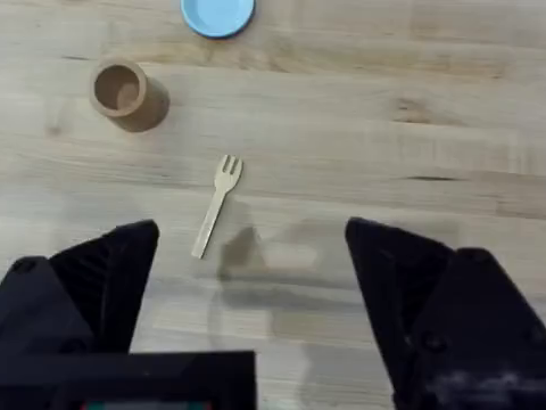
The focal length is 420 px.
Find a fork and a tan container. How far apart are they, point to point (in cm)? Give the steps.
Fork: at (229, 170), depth ≈ 43.7 cm
Tan container: at (118, 89), depth ≈ 42.8 cm
Gap in the image plane ≈ 14.0 cm
Depth gap = 43.7 − 42.8 = 0.9 cm
Distance = √(gap in the image plane² + depth gap²) = √(14.0² + 0.9²) = 14.0 cm
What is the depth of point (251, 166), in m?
0.440
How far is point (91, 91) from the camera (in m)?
0.396
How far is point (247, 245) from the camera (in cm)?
43.2
